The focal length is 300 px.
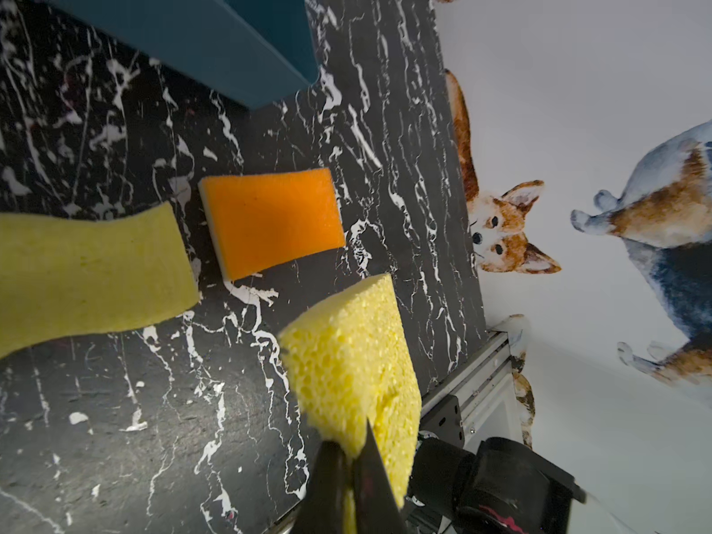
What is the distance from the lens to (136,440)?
7.24 inches

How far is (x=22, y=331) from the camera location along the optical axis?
0.457 ft

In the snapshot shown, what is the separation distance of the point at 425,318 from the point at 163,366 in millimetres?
294

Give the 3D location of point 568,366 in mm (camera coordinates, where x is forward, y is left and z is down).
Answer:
(497, -345, 150)

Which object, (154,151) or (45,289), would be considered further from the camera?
(154,151)

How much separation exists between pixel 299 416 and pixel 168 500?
101mm

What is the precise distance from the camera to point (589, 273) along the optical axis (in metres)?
0.458

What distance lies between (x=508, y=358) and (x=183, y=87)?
601 millimetres

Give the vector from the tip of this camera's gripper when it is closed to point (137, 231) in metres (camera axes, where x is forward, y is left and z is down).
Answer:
(0.075, 0.126, -0.068)

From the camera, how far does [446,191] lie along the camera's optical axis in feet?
1.475

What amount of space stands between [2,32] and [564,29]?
1.964 feet

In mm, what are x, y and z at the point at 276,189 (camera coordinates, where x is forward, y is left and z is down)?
(237, 65, -59)

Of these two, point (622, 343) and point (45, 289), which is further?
point (622, 343)

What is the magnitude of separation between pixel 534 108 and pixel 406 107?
22.8 centimetres

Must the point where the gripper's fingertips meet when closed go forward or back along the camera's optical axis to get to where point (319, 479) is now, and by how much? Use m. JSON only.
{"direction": "back", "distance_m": 0.027}

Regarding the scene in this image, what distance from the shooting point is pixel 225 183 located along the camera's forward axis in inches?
8.26

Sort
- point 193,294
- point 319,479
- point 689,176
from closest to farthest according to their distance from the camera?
point 319,479
point 193,294
point 689,176

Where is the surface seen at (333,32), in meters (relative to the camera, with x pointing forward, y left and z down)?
(0.317, 0.025, -0.238)

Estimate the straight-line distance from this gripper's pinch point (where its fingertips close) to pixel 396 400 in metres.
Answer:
0.026

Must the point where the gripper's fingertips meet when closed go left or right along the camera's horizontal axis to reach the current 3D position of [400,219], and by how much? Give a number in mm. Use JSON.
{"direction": "right", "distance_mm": 56}

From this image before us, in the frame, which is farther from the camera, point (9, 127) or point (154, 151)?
point (154, 151)

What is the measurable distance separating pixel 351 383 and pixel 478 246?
0.547 metres

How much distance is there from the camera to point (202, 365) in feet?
0.693

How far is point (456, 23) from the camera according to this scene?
53.0 centimetres

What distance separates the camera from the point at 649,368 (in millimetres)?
427

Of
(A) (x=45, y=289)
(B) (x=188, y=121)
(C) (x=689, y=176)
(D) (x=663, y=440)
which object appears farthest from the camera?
(D) (x=663, y=440)

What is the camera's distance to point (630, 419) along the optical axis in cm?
45.2
